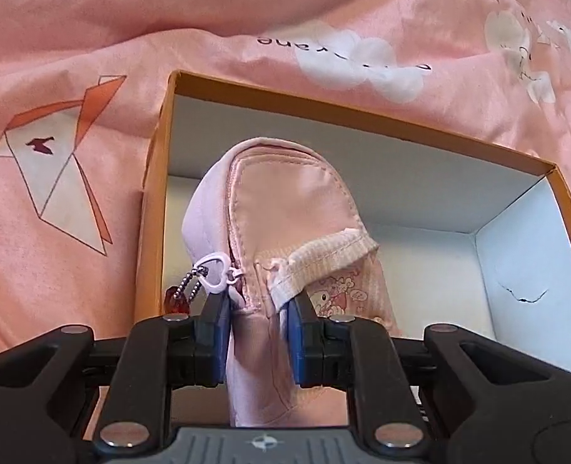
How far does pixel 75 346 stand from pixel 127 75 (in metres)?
0.267

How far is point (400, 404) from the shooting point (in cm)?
7.1

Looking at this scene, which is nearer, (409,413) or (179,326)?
(409,413)

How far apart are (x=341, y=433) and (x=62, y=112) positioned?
0.292m

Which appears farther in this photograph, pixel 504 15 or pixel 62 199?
pixel 504 15

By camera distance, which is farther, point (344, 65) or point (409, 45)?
point (409, 45)

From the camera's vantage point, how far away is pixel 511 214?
36.8 cm

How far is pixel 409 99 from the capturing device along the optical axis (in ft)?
1.306

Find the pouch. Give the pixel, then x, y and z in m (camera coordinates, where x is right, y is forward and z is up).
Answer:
(287,207), at (0.001, 0.161, 0.008)

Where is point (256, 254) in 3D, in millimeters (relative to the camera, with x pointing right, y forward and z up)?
(-9, 148, -7)

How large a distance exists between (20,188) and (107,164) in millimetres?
63

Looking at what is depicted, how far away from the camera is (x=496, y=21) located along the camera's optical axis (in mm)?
554

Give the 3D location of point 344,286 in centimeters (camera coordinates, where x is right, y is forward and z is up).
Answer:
(2.0, 15.6, -1.8)

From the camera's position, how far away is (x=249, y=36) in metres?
0.385

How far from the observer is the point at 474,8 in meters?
0.500

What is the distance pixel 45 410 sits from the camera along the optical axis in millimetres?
63

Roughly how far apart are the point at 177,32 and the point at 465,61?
29.9 centimetres

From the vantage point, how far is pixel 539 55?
0.741 metres
